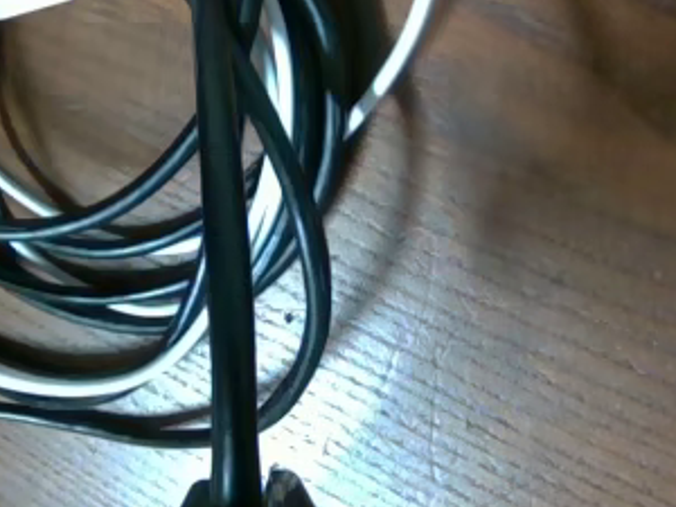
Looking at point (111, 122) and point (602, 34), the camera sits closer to point (602, 34).
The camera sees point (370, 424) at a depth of 0.162 m.
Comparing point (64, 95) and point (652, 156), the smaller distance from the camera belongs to point (652, 156).
